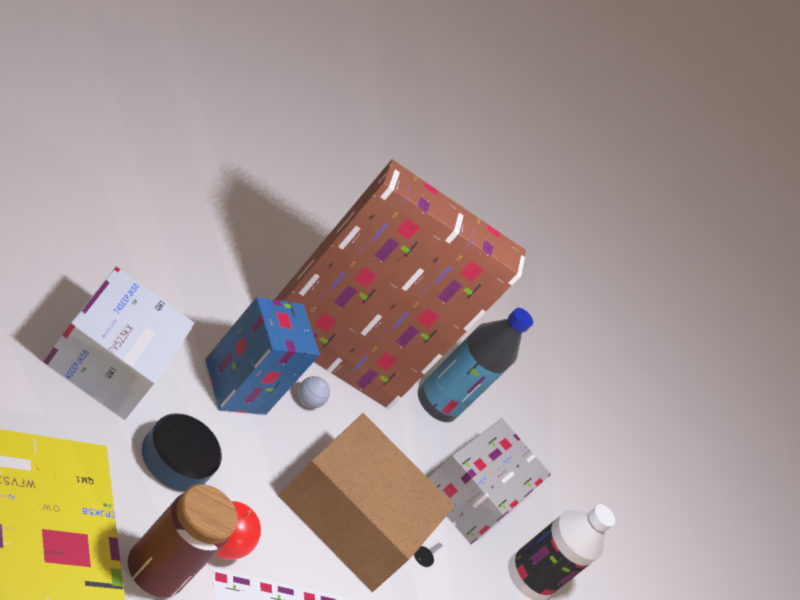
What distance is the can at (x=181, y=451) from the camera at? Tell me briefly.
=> 1.61 metres or so.
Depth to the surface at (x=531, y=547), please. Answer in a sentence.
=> The camera is 1.82 metres from the surface at (x=531, y=547).
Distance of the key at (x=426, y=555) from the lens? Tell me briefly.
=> 1.77 metres from the camera.
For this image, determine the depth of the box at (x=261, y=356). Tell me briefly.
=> Estimated at 1.67 metres.
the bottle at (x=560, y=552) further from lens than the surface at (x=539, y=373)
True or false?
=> false
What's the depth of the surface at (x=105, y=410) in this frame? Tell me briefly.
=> Roughly 1.63 metres from the viewpoint.
